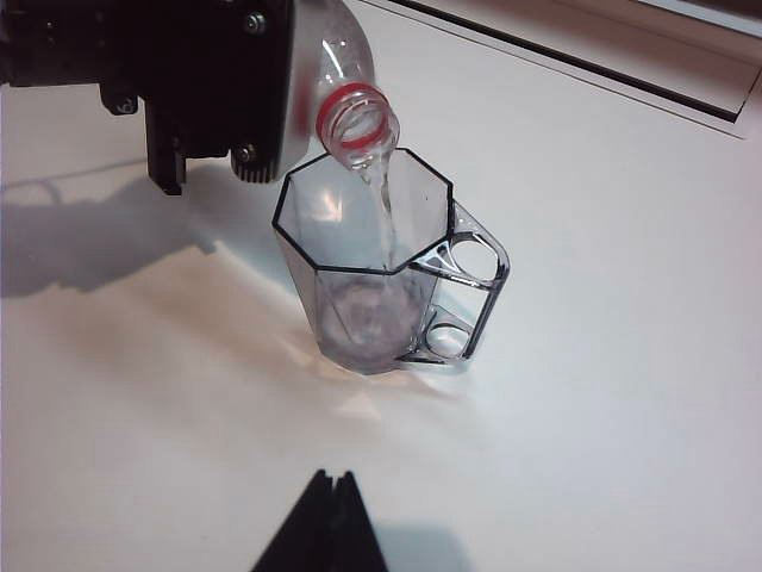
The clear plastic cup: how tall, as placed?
10.0 cm
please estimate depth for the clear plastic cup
24.1 cm
